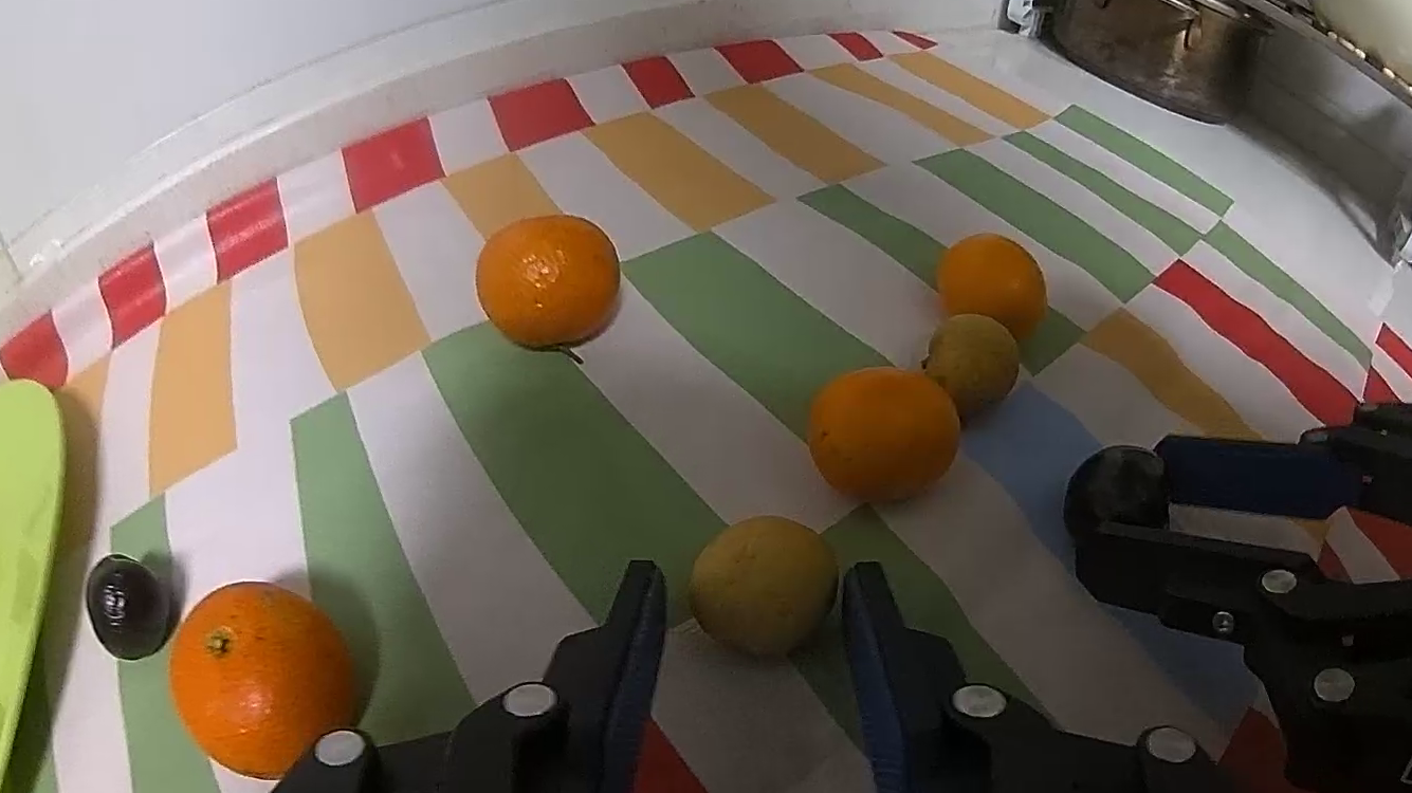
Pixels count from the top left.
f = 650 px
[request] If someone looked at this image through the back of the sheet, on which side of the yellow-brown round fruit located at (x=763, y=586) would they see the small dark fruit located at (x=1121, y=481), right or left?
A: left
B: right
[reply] A
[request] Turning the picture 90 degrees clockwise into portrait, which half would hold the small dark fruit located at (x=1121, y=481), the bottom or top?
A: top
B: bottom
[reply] B
